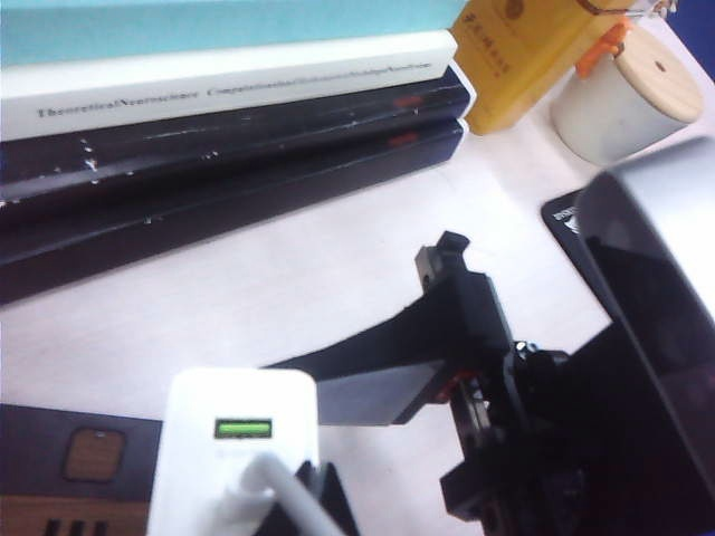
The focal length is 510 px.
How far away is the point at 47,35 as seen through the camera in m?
0.16

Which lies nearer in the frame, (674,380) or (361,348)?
(674,380)

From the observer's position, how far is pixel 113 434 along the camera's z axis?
6.54 inches

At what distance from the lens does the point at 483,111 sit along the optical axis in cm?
36.8

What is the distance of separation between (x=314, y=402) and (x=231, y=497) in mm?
26

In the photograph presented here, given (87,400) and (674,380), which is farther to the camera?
(87,400)

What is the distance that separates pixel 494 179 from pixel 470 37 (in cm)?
9.8

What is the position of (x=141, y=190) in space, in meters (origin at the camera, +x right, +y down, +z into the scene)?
(-0.091, -0.032, 0.205)

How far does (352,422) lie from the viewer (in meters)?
0.17

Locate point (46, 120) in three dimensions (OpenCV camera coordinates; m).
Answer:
(-0.111, -0.052, 0.177)

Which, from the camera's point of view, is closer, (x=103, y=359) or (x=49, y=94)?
(x=49, y=94)

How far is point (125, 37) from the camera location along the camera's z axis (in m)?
0.18

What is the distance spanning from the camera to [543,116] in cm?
44.2

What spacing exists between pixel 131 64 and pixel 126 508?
0.501 ft

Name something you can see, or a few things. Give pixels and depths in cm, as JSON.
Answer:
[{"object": "book", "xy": [225, 84], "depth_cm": 21.3}, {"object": "wooden-lidded mug", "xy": [626, 94], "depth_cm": 37.8}]

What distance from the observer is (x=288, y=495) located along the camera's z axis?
0.08 m

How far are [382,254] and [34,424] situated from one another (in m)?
0.18

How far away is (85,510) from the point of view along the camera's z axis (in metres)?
0.15
